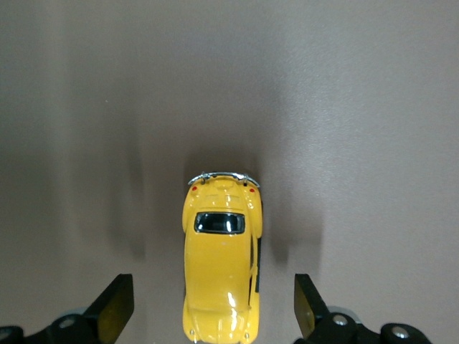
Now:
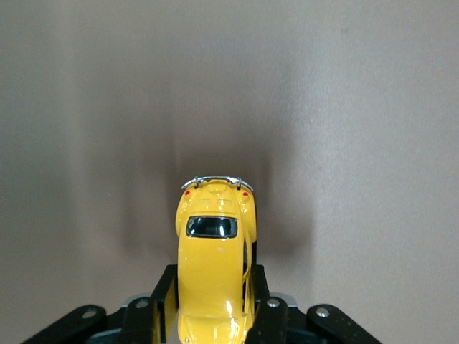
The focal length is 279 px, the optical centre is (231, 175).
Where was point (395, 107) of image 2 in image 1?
[409, 12]
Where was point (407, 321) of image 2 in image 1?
[404, 240]
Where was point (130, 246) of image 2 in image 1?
[126, 156]
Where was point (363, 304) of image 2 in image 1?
[363, 222]
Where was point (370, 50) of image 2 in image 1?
out of view
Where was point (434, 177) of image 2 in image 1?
[443, 89]
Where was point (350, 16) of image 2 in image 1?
out of view
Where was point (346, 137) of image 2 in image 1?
[357, 43]
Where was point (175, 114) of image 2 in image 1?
[180, 11]
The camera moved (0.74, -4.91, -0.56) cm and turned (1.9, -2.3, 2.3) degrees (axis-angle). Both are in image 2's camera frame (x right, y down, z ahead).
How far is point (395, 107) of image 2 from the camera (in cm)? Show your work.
In image 1: (409, 12)
Lens distortion: small
Corrected for the turn = (409, 12) rotated by (-1.9, 2.3, -2.3) degrees = (415, 13)
Shift in y = 13 - 107 = -94 px
Pixels from centre = 13 - 175 = -162 px
Depth = (focal length * move down - pixels from centre * move ahead) / shift = (279 * (-4.91) - (-162) * (-0.56)) / (-94) = (-1369.89 - 90.72) / (-94) = -1460.61 / (-94) = 15.5 cm
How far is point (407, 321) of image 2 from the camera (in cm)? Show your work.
In image 1: (404, 240)
Lens distortion: small
Corrected for the turn = (404, 240) rotated by (-1.9, 2.3, -2.3) degrees = (424, 244)
Shift in y = 244 - 321 = -77 px
Pixels from centre = 244 - 175 = 69 px
Depth = (focal length * move down - pixels from centre * move ahead) / shift = (279 * (-4.91) - 69 * (-0.56)) / (-77) = (-1369.89 - (-38.64)) / (-77) = -1331.25 / (-77) = 17.3 cm
